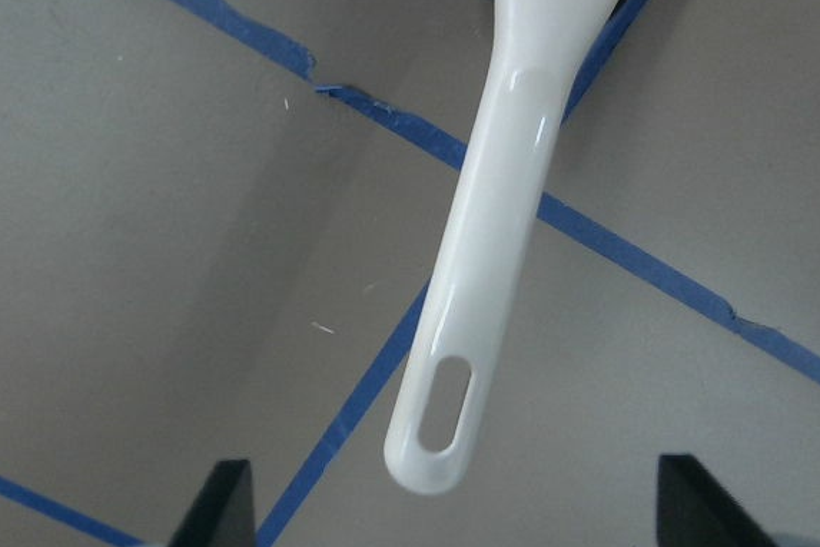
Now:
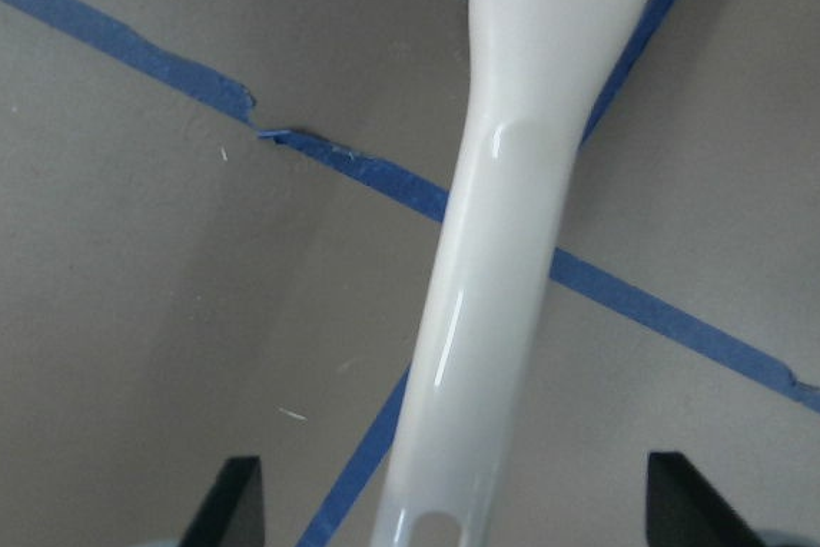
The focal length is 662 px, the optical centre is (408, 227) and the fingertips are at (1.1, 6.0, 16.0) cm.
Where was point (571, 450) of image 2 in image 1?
[551, 369]
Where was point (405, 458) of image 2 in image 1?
[430, 331]
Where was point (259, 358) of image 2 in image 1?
[300, 278]
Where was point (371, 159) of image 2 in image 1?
[404, 114]
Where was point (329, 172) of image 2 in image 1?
[370, 123]
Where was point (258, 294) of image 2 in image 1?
[303, 222]
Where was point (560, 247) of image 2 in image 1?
[549, 192]
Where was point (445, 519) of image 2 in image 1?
[460, 361]
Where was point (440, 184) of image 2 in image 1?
[457, 136]
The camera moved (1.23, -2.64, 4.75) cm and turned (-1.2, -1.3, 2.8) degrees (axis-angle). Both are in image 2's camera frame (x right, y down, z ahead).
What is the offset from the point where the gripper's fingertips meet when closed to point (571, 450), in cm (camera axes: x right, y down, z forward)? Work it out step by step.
Match in image 1: (551, 369)
Lens distortion: small
Without the rotation = (551, 369) rotated by (1.2, 1.3, -2.8) degrees = (573, 348)
Disparity in y = 348 - 450 = -102 px
Pixels from centre = 348 - 227 = 121 px
Depth = (focal length * move down - pixels from centre * move ahead) / disparity = (662 * (-2.64) - 121 * 4.75) / (-102) = (-1747.68 - 574.75) / (-102) = -2322.43 / (-102) = 22.8 cm
Right of the camera = (x - centre x) * depth / focal length = (571 - 408) * 22.8 / 662 = 5.6 cm
Down from the camera = (y - centre y) * depth / focal length = (450 - 227) * 22.8 / 662 = 7.7 cm
Offset = (right, down, depth) - fingertips = (5.6, 7.7, 22.8) - (1.1, 6.0, 16.0) = (4.5, 1.7, 6.8) cm
Between the fingers? no
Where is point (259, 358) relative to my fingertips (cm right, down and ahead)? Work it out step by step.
Match in image 1: (300, 278)
Lens distortion: small
Without the rotation = (300, 278) rotated by (1.2, 1.3, -2.8) degrees = (318, 269)
Disparity in y = 269 - 358 = -89 px
Pixels from centre = 269 - 227 = 42 px
Depth = (focal length * move down - pixels from centre * move ahead) / disparity = (662 * (-2.64) - 42 * 4.75) / (-89) = (-1747.68 - 199.5) / (-89) = -1947.18 / (-89) = 21.9 cm
Right of the camera = (x - centre x) * depth / focal length = (259 - 408) * 21.9 / 662 = -4.9 cm
Down from the camera = (y - centre y) * depth / focal length = (358 - 227) * 21.9 / 662 = 4.3 cm
Offset = (right, down, depth) - fingertips = (-4.9, 4.3, 21.9) - (1.1, 6.0, 16.0) = (-6.0, -1.7, 5.9) cm
Between the fingers? no
